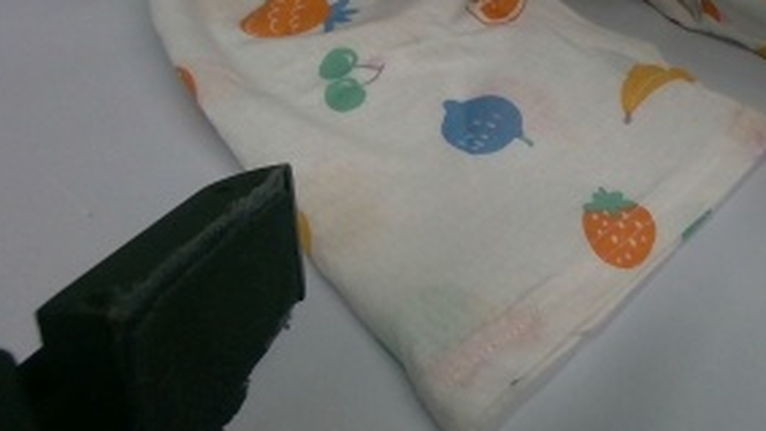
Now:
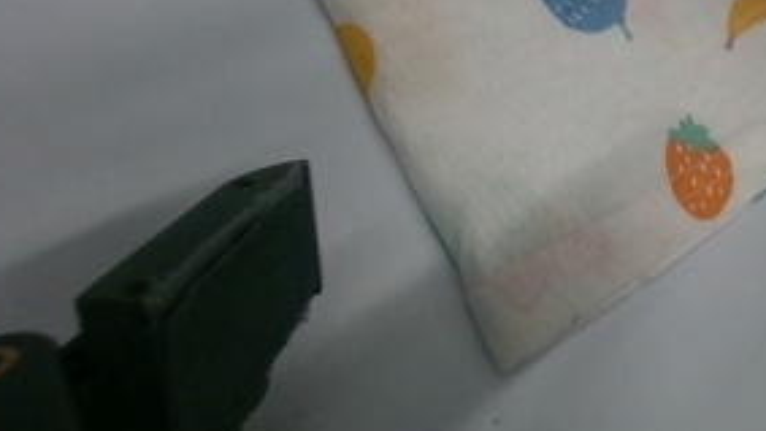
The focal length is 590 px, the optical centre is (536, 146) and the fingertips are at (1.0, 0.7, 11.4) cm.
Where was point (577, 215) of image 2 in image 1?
[507, 297]
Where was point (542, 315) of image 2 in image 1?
[480, 386]
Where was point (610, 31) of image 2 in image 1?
[511, 145]
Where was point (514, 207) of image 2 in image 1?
[445, 306]
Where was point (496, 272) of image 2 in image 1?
[433, 361]
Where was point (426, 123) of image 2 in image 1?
[358, 262]
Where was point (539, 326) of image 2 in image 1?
[479, 396]
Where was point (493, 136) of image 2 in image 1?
[420, 256]
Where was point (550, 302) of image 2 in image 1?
[487, 373]
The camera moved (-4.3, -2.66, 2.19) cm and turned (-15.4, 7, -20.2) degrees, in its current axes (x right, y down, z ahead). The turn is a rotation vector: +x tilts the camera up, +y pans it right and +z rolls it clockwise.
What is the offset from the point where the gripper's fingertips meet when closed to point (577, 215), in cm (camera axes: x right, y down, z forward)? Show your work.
Match in image 1: (507, 297)
Lens distortion: small
Corrected for the turn = (507, 297) rotated by (15.4, -7, 20.2) degrees = (414, 108)
Parallax in x = 414 − 577 = -163 px
Pixels from centre = 414 − 536 = -122 px
Depth = (focal length × move right − pixels from centre × move ahead) ÷ parallax = (590 × (-4.3) − (-122) × 2.19) ÷ (-163) = (-2537 − (-267.18)) ÷ (-163) = -2269.82 ÷ (-163) = 13.9 cm
Right of the camera = (x − centre x) × depth ÷ focal length = (577 − 536) × 13.9 ÷ 590 = 1.0 cm
Down from the camera = (y − centre y) × depth ÷ focal length = (215 − 146) × 13.9 ÷ 590 = 1.6 cm
Offset = (right, down, depth) − fingertips = (1.0, 1.6, 13.9) − (1.0, 0.7, 11.4) = (0.0, 0.9, 2.5) cm
Is that point where the fingertips would close? no
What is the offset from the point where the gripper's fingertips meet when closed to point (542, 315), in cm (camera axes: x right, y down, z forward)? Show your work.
Match in image 1: (480, 386)
Lens distortion: small
Corrected for the turn = (480, 386) rotated by (15.4, -7, 20.2) degrees = (363, 178)
Parallax in x = 363 − 542 = -179 px
Pixels from centre = 363 − 536 = -173 px
Depth = (focal length × move right − pixels from centre × move ahead) ÷ parallax = (590 × (-4.3) − (-173) × 2.19) ÷ (-179) = (-2537 − (-378.87)) ÷ (-179) = -2158.13 ÷ (-179) = 12.1 cm
Right of the camera = (x − centre x) × depth ÷ focal length = (542 − 536) × 12.1 ÷ 590 = 0.1 cm
Down from the camera = (y − centre y) × depth ÷ focal length = (315 − 146) × 12.1 ÷ 590 = 3.5 cm
Offset = (right, down, depth) − fingertips = (0.1, 3.5, 12.1) − (1.0, 0.7, 11.4) = (-0.9, 2.8, 0.7) cm
Is that point where the fingertips would close? no
